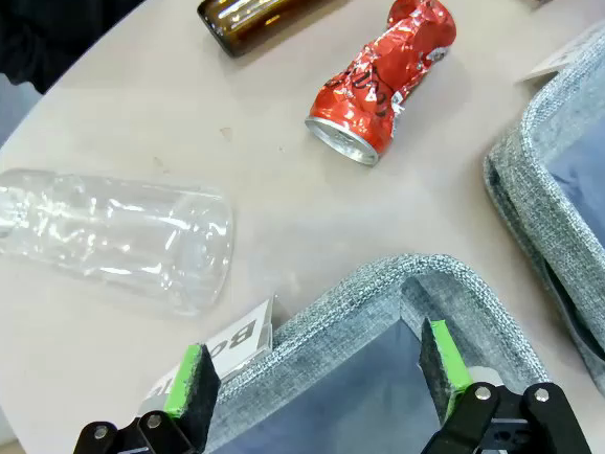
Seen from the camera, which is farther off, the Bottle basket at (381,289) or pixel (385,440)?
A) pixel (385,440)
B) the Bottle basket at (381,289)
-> A
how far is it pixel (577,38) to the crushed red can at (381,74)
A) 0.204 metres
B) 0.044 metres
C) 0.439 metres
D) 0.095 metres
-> A
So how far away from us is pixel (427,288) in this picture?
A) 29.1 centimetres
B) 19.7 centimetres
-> B
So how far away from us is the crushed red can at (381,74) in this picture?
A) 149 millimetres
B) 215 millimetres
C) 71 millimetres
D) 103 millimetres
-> B
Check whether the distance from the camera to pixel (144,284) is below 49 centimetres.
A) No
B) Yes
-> B
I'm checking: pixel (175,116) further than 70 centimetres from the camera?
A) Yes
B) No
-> B
